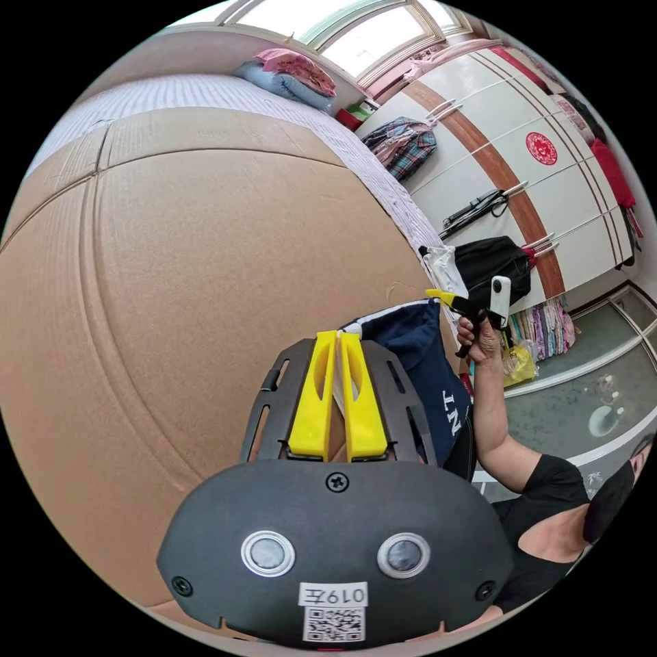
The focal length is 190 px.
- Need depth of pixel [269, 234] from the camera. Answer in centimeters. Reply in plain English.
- It's roughly 25.0 cm from the lens.
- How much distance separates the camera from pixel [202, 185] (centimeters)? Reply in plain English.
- It's 19.8 cm away.
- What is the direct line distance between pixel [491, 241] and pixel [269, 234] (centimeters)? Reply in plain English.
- 202.1 cm or so.
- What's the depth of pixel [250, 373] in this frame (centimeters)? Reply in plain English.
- 18.3 cm, roughly.
